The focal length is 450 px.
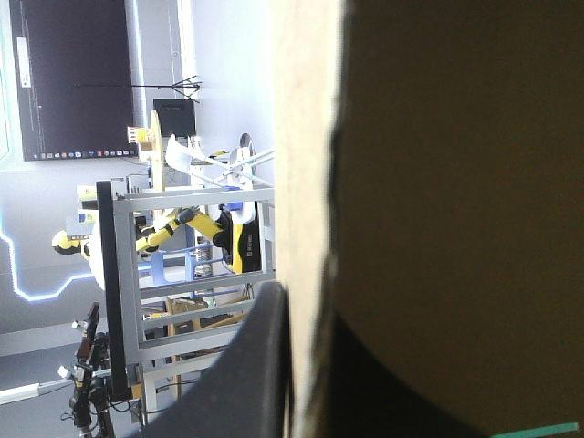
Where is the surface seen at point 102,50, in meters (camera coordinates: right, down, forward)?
(-1.600, -1.259, 3.923)

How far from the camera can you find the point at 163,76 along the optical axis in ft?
13.457

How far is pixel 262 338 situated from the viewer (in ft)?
0.286

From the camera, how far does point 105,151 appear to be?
400.2cm

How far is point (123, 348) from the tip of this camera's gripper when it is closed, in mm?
1184

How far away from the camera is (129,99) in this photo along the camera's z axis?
4.011 meters

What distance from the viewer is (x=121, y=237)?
45.33 inches

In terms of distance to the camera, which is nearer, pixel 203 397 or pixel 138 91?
pixel 203 397

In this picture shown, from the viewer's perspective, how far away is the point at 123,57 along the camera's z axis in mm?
3972

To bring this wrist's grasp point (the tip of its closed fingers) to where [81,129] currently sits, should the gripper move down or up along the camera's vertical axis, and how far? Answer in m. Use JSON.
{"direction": "up", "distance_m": 0.615}

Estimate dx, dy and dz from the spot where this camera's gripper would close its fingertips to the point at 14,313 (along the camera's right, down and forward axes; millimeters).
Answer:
(-2410, 998, 3886)

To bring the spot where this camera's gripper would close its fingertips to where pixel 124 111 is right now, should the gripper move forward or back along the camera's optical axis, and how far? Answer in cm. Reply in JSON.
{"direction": "forward", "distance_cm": 388.8}

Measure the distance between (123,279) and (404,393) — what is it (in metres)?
1.184

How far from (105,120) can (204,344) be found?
10.661 ft

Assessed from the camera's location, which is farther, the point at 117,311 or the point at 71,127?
the point at 71,127

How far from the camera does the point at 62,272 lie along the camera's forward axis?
13.268 feet

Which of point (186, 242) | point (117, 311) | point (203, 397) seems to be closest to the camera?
point (203, 397)

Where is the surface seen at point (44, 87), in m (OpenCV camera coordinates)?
(-2.046, -0.918, 3.822)

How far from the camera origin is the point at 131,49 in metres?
4.023

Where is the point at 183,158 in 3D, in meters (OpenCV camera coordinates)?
(-0.577, -0.211, 2.489)

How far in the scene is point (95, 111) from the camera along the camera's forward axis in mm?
3949

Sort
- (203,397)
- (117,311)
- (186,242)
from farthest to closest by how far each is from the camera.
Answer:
(186,242) > (117,311) > (203,397)

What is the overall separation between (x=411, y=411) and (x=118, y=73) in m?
4.329

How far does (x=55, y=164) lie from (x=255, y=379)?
172.26 inches

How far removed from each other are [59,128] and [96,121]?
295 mm

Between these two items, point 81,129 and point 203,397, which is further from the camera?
point 81,129

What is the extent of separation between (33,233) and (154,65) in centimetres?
181.3
